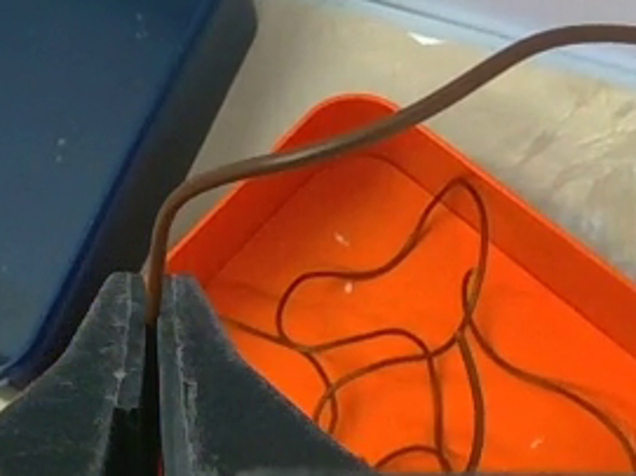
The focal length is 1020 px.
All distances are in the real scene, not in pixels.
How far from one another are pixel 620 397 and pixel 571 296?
0.036m

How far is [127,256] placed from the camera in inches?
13.69

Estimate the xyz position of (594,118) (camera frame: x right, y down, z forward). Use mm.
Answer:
(97, -43, 381)

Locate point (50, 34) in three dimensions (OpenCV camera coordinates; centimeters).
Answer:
(-10.9, -8.3, 40.1)

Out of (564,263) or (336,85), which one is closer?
(564,263)

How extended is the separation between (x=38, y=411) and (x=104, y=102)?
1.029ft

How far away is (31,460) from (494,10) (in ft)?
1.098

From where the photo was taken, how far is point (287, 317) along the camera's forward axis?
36.1cm

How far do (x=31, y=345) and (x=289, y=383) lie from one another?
92 mm

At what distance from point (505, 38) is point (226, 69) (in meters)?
0.104

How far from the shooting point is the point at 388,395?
352 millimetres

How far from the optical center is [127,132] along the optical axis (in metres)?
0.386

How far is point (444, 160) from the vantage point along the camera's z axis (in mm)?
327

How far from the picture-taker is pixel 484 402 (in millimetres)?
351

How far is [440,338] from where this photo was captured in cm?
35.8

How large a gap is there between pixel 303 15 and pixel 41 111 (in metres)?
0.110

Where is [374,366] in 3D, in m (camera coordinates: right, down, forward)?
(0.017, 0.043, 0.351)

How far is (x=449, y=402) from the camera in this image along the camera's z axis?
351 millimetres

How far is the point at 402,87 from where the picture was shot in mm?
387
